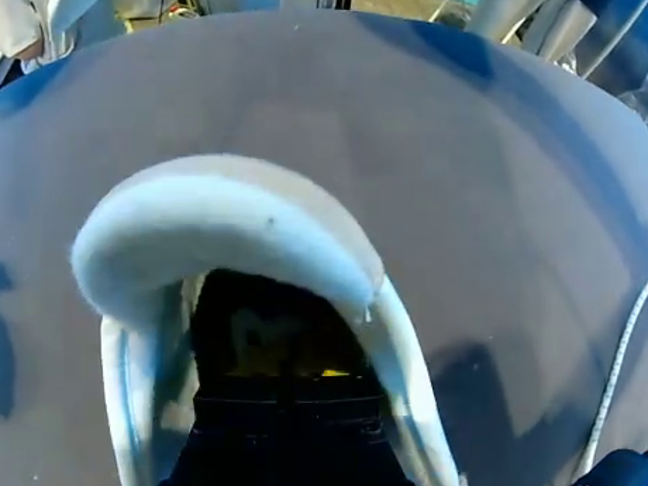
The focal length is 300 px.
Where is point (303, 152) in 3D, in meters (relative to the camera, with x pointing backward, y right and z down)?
(-0.168, -0.011, -0.053)

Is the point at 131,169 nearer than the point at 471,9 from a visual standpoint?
Yes

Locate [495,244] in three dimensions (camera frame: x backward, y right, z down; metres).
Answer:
(-0.169, 0.110, 0.002)

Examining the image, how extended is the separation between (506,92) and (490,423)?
26.3 centimetres

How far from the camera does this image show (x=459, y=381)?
0.146 metres

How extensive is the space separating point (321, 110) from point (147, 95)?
12.8 cm

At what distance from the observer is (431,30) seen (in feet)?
0.720

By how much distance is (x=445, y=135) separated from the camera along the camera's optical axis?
0.184 m

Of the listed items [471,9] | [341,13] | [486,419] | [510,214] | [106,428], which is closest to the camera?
[106,428]

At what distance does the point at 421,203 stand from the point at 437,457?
13.7 cm

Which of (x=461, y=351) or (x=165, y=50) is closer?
(x=461, y=351)

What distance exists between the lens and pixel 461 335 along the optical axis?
152 millimetres

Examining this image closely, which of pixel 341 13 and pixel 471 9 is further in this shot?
pixel 471 9

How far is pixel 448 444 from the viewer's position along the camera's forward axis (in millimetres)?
136

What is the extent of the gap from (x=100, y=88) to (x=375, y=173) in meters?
0.226

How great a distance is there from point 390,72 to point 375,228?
0.126 meters

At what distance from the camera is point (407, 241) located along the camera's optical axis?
0.532 feet

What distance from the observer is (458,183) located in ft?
0.577

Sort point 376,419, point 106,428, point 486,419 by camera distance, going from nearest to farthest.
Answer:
1. point 376,419
2. point 106,428
3. point 486,419

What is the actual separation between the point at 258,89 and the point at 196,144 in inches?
2.25

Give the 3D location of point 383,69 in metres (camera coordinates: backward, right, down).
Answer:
(-0.194, 0.049, -0.129)

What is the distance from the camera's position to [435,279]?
15.9cm

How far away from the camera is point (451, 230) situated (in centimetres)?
16.7
